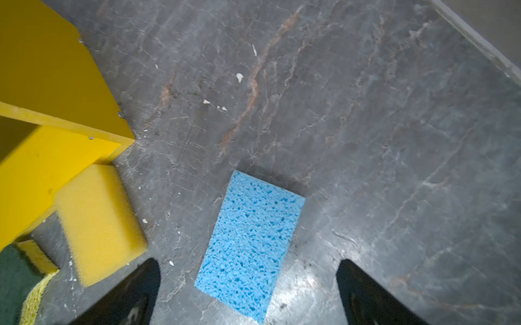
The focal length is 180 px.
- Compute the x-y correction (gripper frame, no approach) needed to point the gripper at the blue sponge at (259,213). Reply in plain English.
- To line the gripper up with the blue sponge at (259,213) in its own frame, it should move 1.2 centimetres to the right and 3.7 centimetres down.
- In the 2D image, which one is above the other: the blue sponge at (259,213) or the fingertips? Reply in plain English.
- The blue sponge at (259,213) appears above the fingertips in the 2D image.
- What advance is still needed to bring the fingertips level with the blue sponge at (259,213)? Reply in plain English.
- In the gripper's forward direction, the gap from the tips to the blue sponge measures 7.9 centimetres.
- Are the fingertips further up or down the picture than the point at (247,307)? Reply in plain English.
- In the picture, the fingertips appear further up.
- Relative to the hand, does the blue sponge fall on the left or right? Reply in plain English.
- Measured against the claw, the blue sponge lies right.
